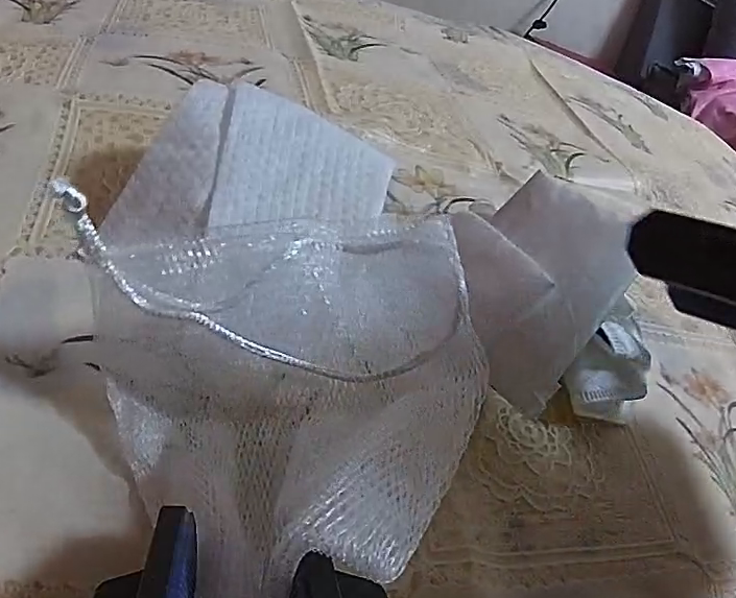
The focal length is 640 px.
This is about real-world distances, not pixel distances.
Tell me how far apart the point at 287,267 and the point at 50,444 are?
0.236ft

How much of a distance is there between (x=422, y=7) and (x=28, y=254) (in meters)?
1.728

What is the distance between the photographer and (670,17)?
5.227ft

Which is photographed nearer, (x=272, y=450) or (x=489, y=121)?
(x=272, y=450)

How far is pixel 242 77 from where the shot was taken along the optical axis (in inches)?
12.10

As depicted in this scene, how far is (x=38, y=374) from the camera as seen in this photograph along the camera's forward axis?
0.474 feet

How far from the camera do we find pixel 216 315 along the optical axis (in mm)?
152

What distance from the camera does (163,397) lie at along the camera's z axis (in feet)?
0.473

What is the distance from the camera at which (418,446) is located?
0.147m

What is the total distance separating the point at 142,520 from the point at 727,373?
252 millimetres

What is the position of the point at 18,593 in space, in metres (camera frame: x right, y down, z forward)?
(-0.067, 0.058, 0.104)

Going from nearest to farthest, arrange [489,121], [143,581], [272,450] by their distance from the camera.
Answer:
1. [143,581]
2. [272,450]
3. [489,121]

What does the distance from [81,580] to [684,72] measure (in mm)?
1814

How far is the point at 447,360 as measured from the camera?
16.1 centimetres

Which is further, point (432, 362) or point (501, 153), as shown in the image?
point (501, 153)

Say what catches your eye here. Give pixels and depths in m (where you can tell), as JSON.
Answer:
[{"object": "silver drawstring", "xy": [158, 304], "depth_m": 0.152}, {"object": "mesh pouch", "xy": [293, 377]}]

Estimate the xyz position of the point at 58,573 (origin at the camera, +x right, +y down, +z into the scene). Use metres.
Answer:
(-0.061, 0.055, 0.111)

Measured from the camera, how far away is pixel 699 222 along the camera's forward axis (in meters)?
0.154
